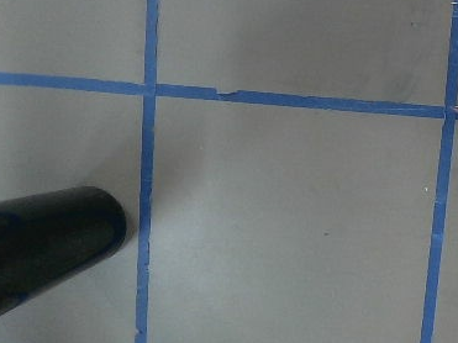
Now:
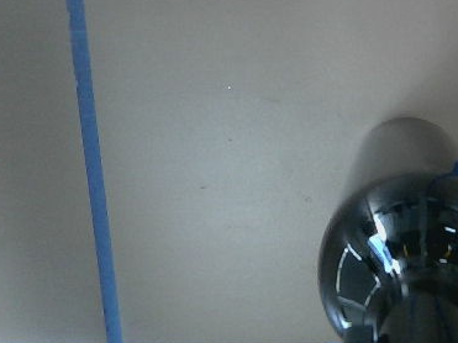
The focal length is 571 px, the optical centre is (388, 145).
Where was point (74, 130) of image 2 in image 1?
out of view
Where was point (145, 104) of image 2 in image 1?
out of view
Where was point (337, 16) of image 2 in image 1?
[40, 111]
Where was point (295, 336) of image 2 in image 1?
[0, 341]
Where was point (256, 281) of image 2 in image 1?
out of view
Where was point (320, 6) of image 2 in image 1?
[28, 103]
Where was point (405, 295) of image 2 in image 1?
out of view
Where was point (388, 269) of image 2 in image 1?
out of view
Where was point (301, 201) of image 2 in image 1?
hidden
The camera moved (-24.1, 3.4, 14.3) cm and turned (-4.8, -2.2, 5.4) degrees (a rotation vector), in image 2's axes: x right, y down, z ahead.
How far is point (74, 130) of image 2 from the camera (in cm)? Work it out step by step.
In image 1: out of view, so can't triangulate
Depth ≈ 34.8 cm
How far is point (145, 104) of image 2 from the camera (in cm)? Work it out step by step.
In image 1: out of view, so can't triangulate
Depth ≈ 34.3 cm
